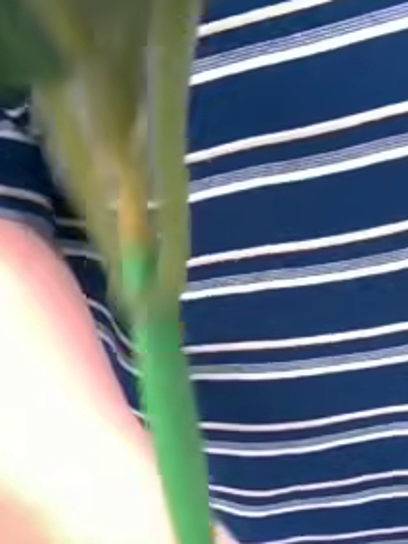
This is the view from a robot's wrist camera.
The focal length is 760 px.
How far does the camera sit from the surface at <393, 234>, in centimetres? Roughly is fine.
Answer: 29 cm
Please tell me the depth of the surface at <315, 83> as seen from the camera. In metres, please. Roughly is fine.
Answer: 0.26 m
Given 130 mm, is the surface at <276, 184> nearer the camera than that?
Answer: no
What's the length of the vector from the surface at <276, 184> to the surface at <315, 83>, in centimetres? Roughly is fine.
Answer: 4 cm
